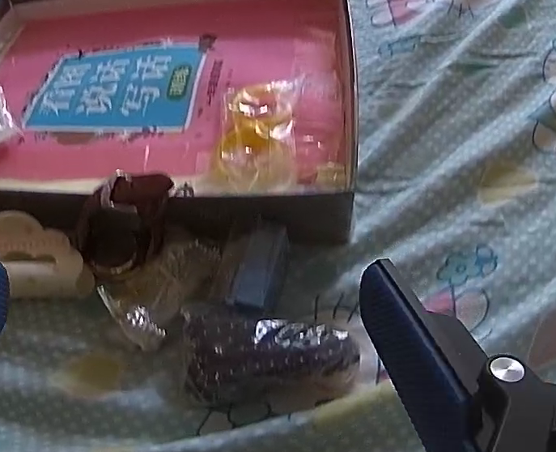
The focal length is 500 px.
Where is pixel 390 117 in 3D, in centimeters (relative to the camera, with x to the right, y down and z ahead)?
(6.9, -6.3, 29.2)

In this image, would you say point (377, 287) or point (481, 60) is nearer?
point (377, 287)

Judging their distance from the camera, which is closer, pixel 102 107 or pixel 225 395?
pixel 225 395

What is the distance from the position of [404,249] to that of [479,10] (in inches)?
8.08

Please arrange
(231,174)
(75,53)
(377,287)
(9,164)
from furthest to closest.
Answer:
(75,53)
(9,164)
(231,174)
(377,287)

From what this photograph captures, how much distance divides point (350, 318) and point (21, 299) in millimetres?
169

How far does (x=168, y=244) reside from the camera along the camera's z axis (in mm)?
238

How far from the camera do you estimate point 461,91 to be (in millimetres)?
290

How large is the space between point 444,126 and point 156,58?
20.3 cm

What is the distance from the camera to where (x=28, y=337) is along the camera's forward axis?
22.2cm

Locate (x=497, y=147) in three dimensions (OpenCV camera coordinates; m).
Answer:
(0.126, -0.039, 0.262)

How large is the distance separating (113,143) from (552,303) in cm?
26.1

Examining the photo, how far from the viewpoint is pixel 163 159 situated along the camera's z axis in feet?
0.929

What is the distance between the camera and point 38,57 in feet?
1.170

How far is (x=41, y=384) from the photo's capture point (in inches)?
8.23

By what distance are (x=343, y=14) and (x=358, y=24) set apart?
3.4 cm

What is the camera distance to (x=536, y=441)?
0.066 meters

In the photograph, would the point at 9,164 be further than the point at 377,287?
Yes

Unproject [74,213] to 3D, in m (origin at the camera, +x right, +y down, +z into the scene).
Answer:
(-0.102, -0.004, 0.236)

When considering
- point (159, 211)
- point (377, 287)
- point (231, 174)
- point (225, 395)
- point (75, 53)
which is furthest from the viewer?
point (75, 53)

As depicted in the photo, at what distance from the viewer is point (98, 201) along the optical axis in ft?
0.728

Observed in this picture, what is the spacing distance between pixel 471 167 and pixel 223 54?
0.603 feet

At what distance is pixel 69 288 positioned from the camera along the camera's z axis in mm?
230
